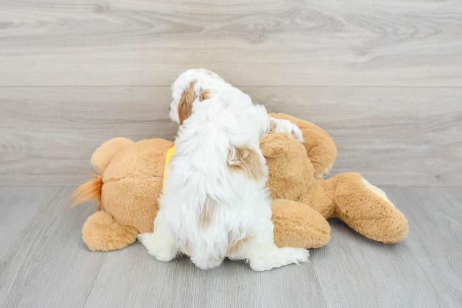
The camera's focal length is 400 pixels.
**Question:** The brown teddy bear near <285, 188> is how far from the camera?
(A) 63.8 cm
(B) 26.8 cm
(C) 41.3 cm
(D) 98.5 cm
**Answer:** A

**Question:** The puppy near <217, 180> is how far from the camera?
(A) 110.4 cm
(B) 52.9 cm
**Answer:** B

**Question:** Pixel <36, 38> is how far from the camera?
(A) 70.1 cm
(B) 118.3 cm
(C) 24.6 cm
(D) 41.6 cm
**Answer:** A

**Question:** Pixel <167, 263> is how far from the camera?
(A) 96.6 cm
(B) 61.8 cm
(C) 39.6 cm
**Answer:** B

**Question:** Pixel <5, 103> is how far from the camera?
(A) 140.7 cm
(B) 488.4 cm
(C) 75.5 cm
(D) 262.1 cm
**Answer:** C

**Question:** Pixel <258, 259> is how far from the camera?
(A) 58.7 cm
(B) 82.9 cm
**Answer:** A

